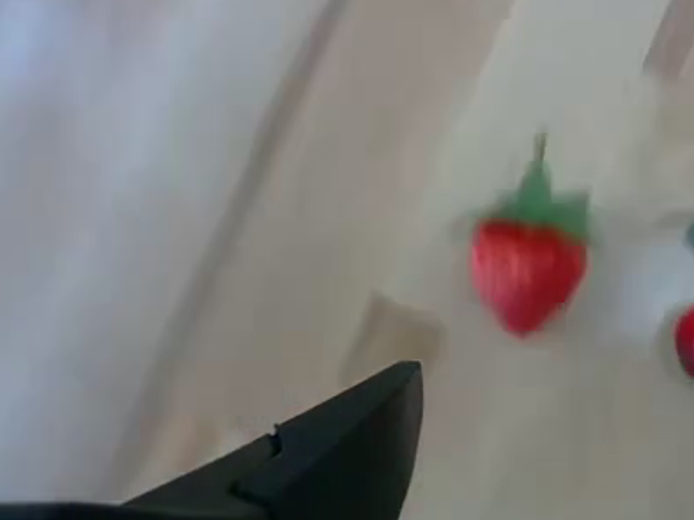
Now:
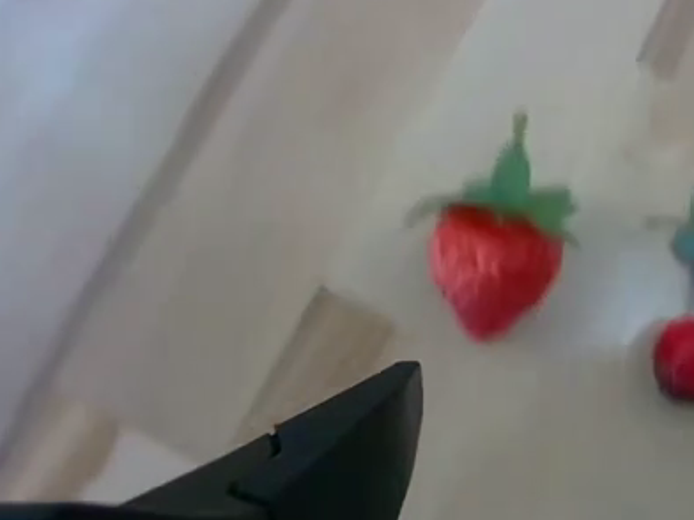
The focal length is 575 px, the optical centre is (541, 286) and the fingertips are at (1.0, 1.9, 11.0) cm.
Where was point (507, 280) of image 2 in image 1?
[538, 282]
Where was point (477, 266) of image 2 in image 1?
[511, 271]
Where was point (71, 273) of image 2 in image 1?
[165, 297]
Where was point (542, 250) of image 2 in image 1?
[567, 253]
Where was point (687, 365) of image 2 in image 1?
out of view
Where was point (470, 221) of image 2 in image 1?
[501, 234]
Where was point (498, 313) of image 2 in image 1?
[532, 312]
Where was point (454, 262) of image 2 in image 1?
[490, 269]
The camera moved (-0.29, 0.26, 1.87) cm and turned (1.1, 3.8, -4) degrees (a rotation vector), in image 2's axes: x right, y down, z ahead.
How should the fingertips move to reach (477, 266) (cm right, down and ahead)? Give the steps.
Same point in image 1: (511, 271)
Lens distortion: small
Corrected for the turn = (511, 271) rotated by (-1.1, -3.8, 4) degrees = (473, 279)
Parallax in y = 279 − 266 = 13 px
Pixels from centre = 279 − 286 = -7 px
Depth = (focal length × move down − pixels from centre × move ahead) ÷ parallax = (575 × 0.26 − (-7) × 1.87) ÷ 13 = (149.5 − (-13.09)) ÷ 13 = 162.59 ÷ 13 = 12.5 cm
Right of the camera = (x − centre x) × depth ÷ focal length = (477 − 541) × 12.5 ÷ 575 = -1.4 cm
Down from the camera = (y − centre y) × depth ÷ focal length = (266 − 286) × 12.5 ÷ 575 = -0.4 cm
From the fingertips = (right, down, depth) − fingertips = (-1.4, -0.4, 12.5) − (1.0, 1.9, 11.0) = (-2.4, -2.3, 1.5) cm
Would closing now pinch that exact spot? no
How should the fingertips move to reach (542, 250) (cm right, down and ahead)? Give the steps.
Same point in image 1: (567, 253)
Lens distortion: small, but the shift is too small to rely on once the turn is undone
Estimated depth ≈ 13.8 cm
Right of the camera = (x − centre x) × depth ÷ focal length = (542 − 541) × 13.8 ÷ 575 = 0.0 cm
Down from the camera = (y − centre y) × depth ÷ focal length = (250 − 286) × 13.8 ÷ 575 = -0.9 cm
From the fingertips = (right, down, depth) − fingertips = (0.0, -0.9, 13.8) − (1.0, 1.9, 11.0) = (-1.0, -2.8, 2.8) cm
Would closing now pinch that exact spot? no
